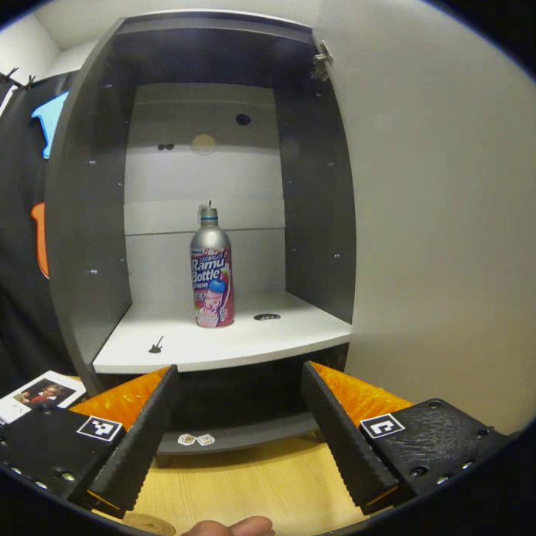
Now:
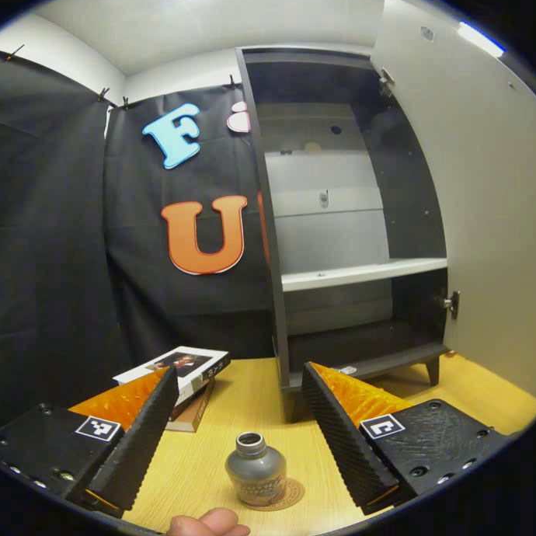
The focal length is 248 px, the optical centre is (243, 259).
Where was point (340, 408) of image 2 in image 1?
on the gripper
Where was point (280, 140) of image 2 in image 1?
[162, 131]
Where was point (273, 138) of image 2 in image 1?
[154, 128]
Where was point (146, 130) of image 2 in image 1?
[35, 112]
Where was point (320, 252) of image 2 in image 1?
[189, 282]
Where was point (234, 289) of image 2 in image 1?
hidden
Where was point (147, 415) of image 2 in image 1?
on the gripper
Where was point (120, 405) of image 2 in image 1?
on the gripper
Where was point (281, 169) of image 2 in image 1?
[153, 170]
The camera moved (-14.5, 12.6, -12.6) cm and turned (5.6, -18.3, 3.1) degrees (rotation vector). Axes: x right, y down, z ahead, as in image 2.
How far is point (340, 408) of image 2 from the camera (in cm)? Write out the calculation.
Match in image 1: it moves with the camera, so can't triangulate
Depth by eye: about 8.8 cm
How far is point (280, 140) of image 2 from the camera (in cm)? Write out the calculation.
Match in image 1: (162, 131)
Lens distortion: too large to triangulate
Depth by eye: about 65.1 cm
